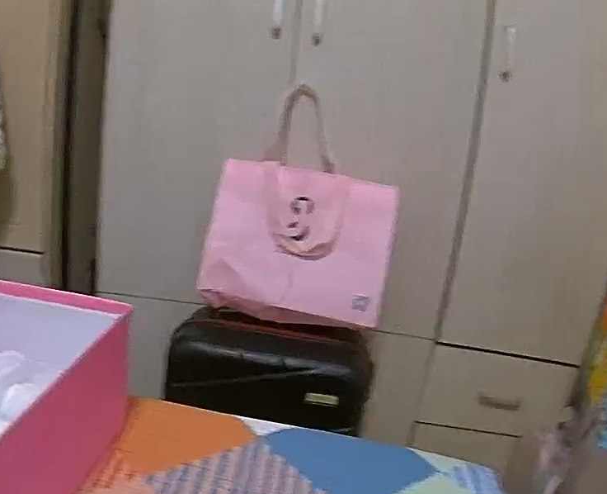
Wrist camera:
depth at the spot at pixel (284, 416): 1.02m
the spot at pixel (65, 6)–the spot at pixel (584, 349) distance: 1.35m
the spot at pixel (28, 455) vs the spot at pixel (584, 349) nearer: the spot at pixel (28, 455)
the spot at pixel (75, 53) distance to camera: 1.24m
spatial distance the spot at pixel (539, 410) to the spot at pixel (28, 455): 1.21m
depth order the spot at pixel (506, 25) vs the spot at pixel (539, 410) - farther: the spot at pixel (539, 410)
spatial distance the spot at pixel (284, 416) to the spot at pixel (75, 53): 0.88m
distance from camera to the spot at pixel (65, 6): 1.25m
